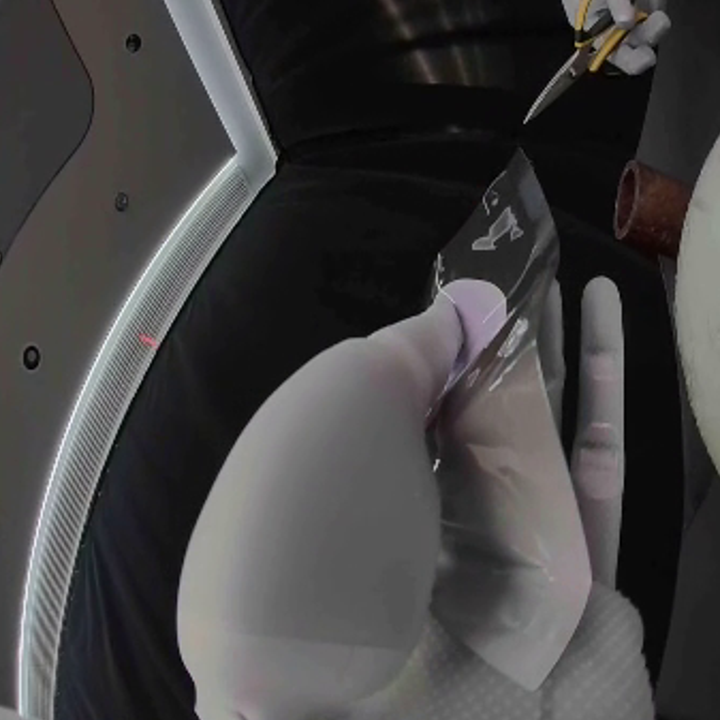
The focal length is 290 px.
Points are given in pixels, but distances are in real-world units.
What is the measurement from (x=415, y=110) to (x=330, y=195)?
0.46m

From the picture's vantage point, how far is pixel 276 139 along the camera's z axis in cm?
146.1

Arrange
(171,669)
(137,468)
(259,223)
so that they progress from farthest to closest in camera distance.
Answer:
(259,223)
(137,468)
(171,669)

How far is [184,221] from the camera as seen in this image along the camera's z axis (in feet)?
3.90

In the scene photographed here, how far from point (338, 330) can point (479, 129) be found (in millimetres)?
838

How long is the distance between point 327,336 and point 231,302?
20.63 inches

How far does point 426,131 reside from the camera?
42.03 inches

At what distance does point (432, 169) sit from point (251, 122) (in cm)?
100.1

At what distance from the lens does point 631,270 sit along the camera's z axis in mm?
536

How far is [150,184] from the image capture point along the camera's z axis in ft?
3.36

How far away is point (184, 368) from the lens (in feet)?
3.48

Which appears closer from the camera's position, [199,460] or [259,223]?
[199,460]

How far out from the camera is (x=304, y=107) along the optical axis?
4.103 feet

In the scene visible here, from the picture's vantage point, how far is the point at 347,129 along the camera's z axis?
124.2 cm

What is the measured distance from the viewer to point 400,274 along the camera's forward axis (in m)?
0.82

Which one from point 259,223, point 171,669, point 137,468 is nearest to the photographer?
point 171,669

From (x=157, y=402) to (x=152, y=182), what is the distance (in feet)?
2.50

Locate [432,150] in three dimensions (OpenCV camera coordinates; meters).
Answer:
(0.272, -0.673, 1.028)

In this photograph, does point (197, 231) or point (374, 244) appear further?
point (197, 231)

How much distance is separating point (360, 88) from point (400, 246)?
0.70m

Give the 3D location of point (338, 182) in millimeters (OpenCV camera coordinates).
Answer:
(-102, -619, 1189)

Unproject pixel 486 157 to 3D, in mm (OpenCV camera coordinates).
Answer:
(437, -598, 895)

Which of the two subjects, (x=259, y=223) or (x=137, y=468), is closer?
(x=137, y=468)
